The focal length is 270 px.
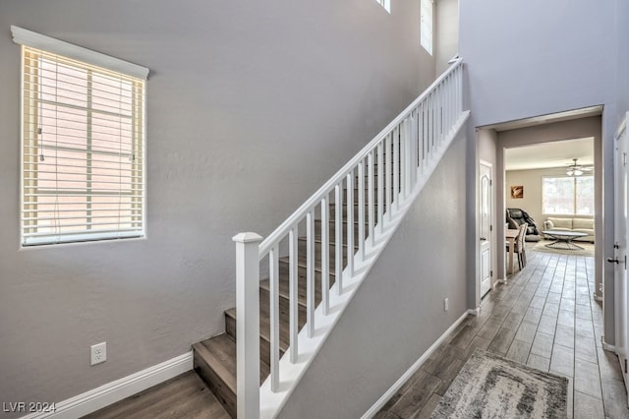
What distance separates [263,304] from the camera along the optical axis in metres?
2.31

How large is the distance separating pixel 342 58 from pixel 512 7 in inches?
84.2

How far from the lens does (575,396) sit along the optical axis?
210cm

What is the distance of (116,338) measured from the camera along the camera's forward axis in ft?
6.16

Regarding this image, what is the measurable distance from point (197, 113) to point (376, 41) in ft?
10.7

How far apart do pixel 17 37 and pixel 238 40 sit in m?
1.47

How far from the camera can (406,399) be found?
208 cm

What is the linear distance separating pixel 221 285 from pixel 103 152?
4.36 feet

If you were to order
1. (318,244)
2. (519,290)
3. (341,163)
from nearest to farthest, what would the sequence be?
(318,244), (341,163), (519,290)

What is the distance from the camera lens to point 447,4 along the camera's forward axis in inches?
232

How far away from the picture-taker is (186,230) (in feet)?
7.14

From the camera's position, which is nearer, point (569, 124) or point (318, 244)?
point (318, 244)

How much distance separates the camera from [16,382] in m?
1.56

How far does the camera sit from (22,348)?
1.57m

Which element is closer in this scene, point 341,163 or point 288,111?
point 288,111

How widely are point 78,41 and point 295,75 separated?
1834 millimetres

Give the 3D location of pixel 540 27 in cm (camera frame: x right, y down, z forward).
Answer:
(261, -211, 315)

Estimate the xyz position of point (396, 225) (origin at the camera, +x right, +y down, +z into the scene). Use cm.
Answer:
(63, 12, 209)

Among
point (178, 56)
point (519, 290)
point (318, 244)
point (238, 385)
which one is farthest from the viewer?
point (519, 290)

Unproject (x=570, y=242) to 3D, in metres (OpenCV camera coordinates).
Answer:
(8.43, 1.08, 8.98)

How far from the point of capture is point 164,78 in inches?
81.1

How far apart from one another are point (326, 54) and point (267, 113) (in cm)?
132

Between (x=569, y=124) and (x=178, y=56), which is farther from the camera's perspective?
(x=569, y=124)
